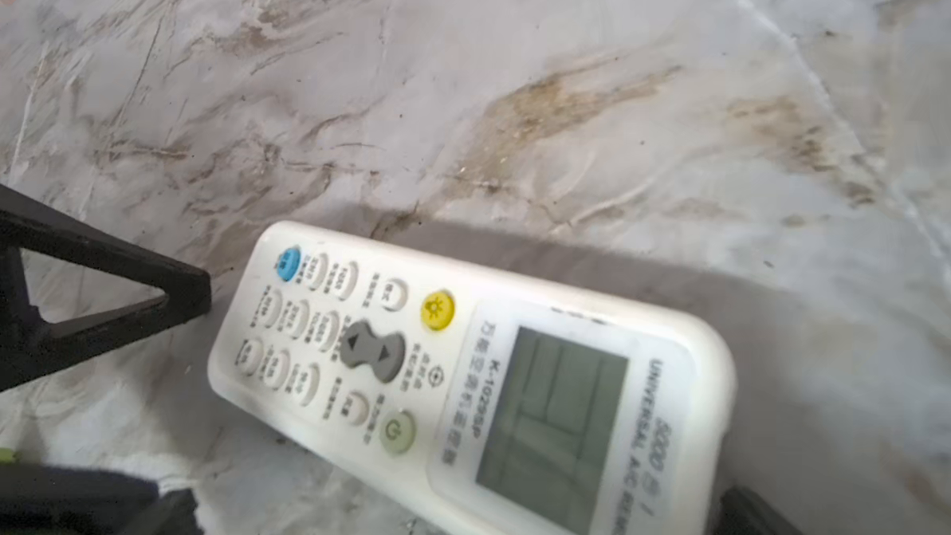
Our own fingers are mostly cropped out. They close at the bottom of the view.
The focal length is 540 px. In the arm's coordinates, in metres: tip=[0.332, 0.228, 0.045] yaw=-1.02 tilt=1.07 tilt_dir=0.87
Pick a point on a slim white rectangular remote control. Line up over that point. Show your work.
Slim white rectangular remote control: at (526, 403)
Where the gripper would land: (476, 519)
Offset right in the picture: about 0.012 m
Offset up in the picture: about 0.017 m
Picture right, in the arm's axes = (cos(yaw), sin(yaw)) = (cos(-1.02), sin(-1.02)) = (0.523, -0.852)
Picture up, in the arm's axes = (-sin(yaw), cos(yaw)) = (0.852, 0.523)
Move = offset right * picture right + offset up * picture up = 0.012 * (0.523, -0.852) + 0.017 * (0.852, 0.523) = (0.021, -0.001) m
Target = tip + move = (0.332, 0.228) + (0.021, -0.001) = (0.353, 0.227) m
Distance to move = sqrt(0.021^2 + (-0.001)^2) = 0.021 m
Lined up to begin with (within 0.02 m)? 0.021 >= 0.02, so no
